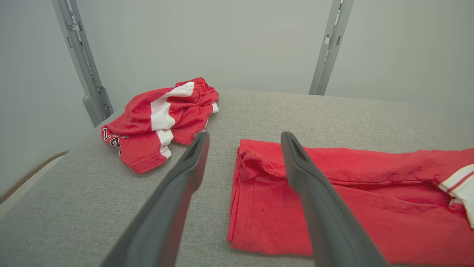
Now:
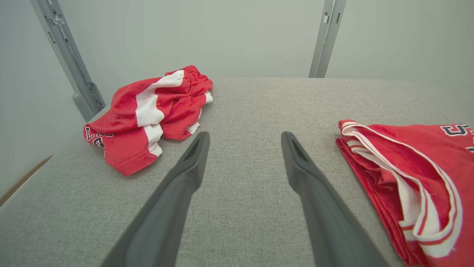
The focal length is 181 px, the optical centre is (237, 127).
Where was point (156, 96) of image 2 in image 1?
[169, 104]
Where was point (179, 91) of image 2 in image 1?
[188, 101]
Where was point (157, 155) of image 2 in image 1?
[167, 157]
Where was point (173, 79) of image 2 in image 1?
[184, 89]
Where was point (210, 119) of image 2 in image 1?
[215, 128]
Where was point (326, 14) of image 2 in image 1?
[327, 36]
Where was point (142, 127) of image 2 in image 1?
[155, 131]
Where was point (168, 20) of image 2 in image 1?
[179, 33]
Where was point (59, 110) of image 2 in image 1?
[69, 111]
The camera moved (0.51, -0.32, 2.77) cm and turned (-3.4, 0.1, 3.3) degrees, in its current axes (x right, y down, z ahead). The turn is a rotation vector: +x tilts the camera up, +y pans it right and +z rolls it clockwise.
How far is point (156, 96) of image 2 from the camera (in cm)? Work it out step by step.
Match in image 1: (169, 104)
Lens distortion: small
With the camera's turn undone = (169, 104) rotated by (3.4, -0.1, -3.3) degrees = (167, 97)
Parallax in x = 167 - 156 = 11 px
Pixels from centre = 167 - 237 = -70 px
Depth = (focal length * move right - pixels from centre * move ahead) / parallax = (181 * 0.51 - (-70) * 2.77) / 11 = (92.31 - (-193.9)) / 11 = 286.21 / 11 = 26.0 cm
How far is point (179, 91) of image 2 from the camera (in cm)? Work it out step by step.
Match in image 1: (188, 101)
Lens distortion: small
With the camera's turn undone = (188, 101) rotated by (3.4, -0.1, -3.3) degrees = (185, 93)
Parallax in x = 185 - 179 = 6 px, too small to triangulate
Depth by eye: about 31.7 cm
